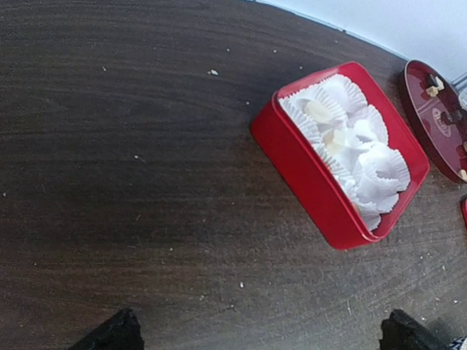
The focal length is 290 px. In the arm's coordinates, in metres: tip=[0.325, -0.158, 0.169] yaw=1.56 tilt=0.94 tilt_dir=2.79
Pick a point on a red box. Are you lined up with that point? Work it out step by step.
Red box: pixel (310, 180)
Spot straight below the gripper: (181, 313)
Error right in the image ~ 0.109 m
Error up in the image ~ 0.129 m
Image right, in the arm's axes = (cos(yaw), sin(yaw)) = (cos(1.56), sin(1.56)) = (0.011, 1.000)
Image up, in the arm's axes = (-sin(yaw), cos(yaw)) = (-1.000, 0.011)
Move = error right * image right + error up * image up = 0.109 * (0.011, 1.000) + 0.129 * (-1.000, 0.011) = (-0.128, 0.110) m
Goal = tip + move = (0.325, -0.158) + (-0.128, 0.110) = (0.197, -0.048) m
Distance to move = sqrt((-0.128)**2 + 0.110**2) = 0.169 m
Lined up (within 0.02 m)? 0.169 >= 0.02, so no
